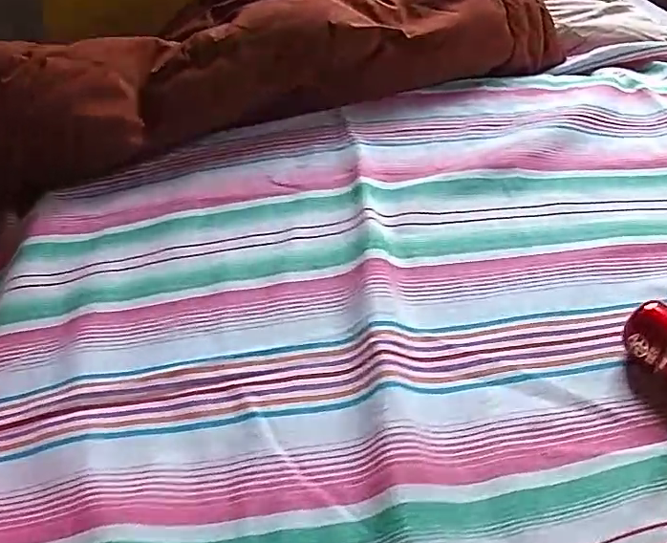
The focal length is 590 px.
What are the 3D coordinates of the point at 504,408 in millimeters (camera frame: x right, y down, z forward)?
(61, 49, 202)

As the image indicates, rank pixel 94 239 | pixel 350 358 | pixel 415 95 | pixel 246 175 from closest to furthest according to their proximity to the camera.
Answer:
1. pixel 350 358
2. pixel 94 239
3. pixel 246 175
4. pixel 415 95

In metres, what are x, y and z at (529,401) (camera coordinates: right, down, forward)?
(0.072, 0.047, 0.203)

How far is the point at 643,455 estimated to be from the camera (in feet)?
0.588

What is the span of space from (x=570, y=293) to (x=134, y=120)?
0.276 metres

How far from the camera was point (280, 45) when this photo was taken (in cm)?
36.0

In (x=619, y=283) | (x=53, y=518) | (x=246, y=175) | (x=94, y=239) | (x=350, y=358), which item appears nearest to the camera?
(x=53, y=518)

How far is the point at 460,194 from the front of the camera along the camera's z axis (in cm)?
30.4

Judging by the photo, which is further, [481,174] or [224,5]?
[224,5]

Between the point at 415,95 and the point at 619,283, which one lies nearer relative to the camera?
the point at 619,283

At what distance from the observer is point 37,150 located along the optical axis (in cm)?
33.9

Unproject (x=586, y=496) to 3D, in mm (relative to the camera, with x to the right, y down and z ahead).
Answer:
(83, 74, 171)

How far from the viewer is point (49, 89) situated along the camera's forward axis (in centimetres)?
32.9

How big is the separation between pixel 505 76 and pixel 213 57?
0.223m

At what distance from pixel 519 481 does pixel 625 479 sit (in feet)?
0.127

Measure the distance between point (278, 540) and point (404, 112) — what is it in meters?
0.288

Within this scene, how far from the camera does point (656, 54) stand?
1.504ft

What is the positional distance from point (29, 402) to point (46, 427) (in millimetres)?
20

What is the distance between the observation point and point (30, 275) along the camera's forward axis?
0.953 ft

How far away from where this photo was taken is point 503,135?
349 mm

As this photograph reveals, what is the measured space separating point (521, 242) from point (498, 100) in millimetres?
159

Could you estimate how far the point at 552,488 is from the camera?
17.5 centimetres

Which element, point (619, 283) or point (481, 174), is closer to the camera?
point (619, 283)
